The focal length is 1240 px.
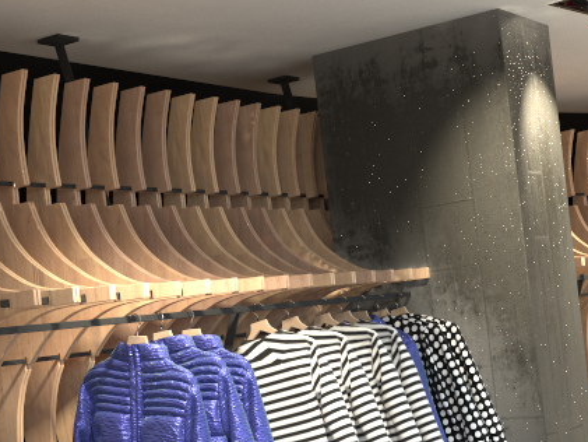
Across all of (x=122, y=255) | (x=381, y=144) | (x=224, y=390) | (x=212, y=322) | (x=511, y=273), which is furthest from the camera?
(x=381, y=144)

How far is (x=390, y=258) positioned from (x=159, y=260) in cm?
151

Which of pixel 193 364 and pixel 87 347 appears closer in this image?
pixel 193 364

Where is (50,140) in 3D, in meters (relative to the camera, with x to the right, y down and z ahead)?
(-1.04, -0.34, 5.36)

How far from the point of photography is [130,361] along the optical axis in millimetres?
4649

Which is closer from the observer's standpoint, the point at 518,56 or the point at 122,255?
the point at 122,255

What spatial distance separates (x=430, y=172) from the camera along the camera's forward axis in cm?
642

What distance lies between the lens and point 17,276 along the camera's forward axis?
4724mm

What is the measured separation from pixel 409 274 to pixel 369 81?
3.59 feet

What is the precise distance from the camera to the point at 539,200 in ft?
20.8

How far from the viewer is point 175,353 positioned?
4.72m

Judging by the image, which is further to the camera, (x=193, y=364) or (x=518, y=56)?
(x=518, y=56)

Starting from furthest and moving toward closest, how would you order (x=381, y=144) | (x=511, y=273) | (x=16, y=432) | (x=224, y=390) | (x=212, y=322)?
(x=381, y=144) > (x=511, y=273) > (x=212, y=322) > (x=16, y=432) > (x=224, y=390)

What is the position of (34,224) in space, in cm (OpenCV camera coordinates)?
(-107, 2, 516)

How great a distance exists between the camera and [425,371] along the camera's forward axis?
6.00m

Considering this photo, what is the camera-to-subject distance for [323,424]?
514 cm

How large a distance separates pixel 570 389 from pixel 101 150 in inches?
106

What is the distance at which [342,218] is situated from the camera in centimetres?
672

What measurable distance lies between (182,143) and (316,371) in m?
1.54

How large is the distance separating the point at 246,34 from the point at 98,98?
89 cm

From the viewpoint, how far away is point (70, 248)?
208 inches

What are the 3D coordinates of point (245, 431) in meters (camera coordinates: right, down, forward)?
(-0.18, 0.78, 4.56)

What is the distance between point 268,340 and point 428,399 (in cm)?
97
